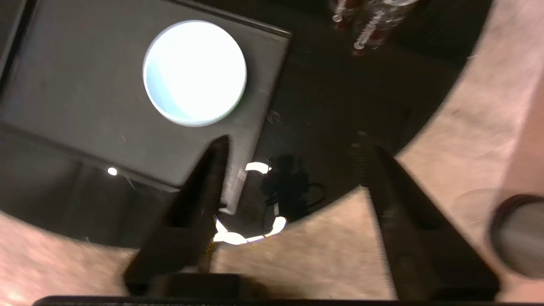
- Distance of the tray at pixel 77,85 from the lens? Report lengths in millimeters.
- Approximately 386mm.
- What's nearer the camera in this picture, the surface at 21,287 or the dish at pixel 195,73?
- That would be the dish at pixel 195,73.
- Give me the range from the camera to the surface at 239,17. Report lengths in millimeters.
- Estimated at 377mm.
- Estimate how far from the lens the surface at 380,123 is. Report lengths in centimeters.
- Approximately 36.2cm.
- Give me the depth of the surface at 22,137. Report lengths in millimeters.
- The surface at 22,137 sits about 387mm away.
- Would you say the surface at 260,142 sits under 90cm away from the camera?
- Yes.
